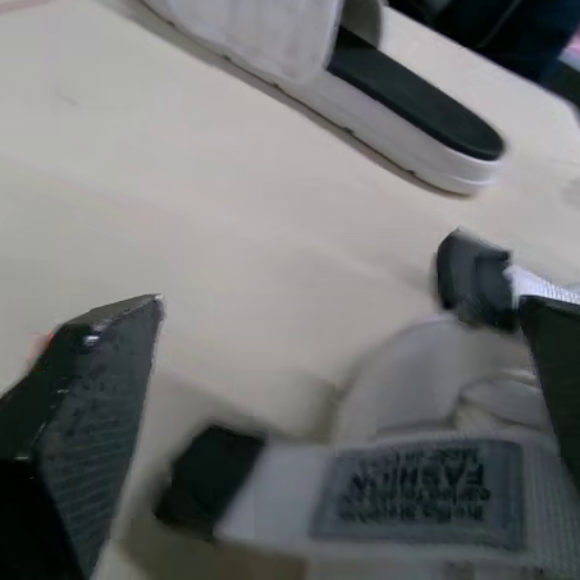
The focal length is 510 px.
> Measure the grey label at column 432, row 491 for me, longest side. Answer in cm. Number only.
3.2
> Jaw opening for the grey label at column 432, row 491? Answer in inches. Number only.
0.6
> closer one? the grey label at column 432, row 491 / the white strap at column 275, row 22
grey label
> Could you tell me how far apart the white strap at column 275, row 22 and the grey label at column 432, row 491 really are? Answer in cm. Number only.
26.5
